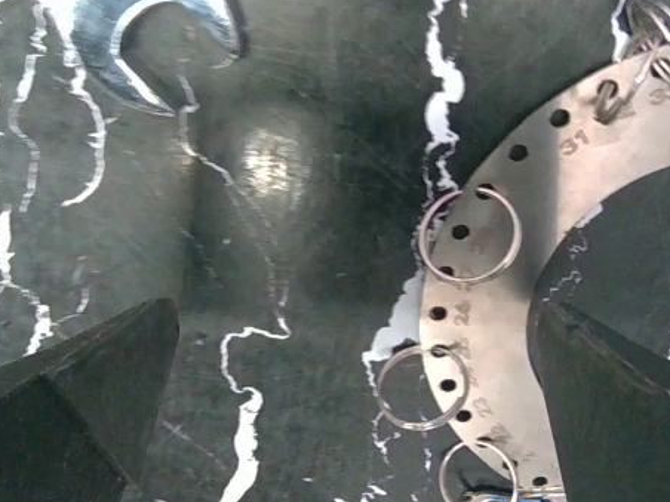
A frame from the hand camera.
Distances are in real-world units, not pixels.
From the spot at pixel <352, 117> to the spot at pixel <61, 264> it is 82 millimetres.
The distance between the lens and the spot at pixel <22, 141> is 150 millimetres.
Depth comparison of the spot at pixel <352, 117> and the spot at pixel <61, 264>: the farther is the spot at pixel <61, 264>.
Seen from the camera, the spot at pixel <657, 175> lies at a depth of 141 millimetres.
